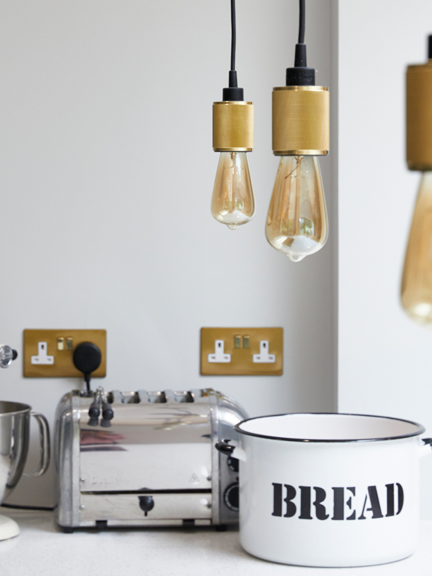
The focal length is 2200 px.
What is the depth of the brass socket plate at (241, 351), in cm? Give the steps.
Edges: (200, 351), (283, 351)
Real span ≈ 14.2 cm
Span in the image = 283 - 200 = 83 px
Depth = focal length · real span / span in the image = 2200 · 14.2 / 83 = 376.4 cm
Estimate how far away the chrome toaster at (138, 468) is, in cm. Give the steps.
Edges: (54, 458), (238, 458)
Real span ≈ 29.7 cm
Span in the image = 238 - 54 = 184 px
Depth = focal length · real span / span in the image = 2200 · 29.7 / 184 = 355.1 cm
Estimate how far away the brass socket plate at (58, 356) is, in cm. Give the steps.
Edges: (22, 353), (106, 353)
Real span ≈ 14.2 cm
Span in the image = 106 - 22 = 84 px
Depth = focal length · real span / span in the image = 2200 · 14.2 / 84 = 371.9 cm
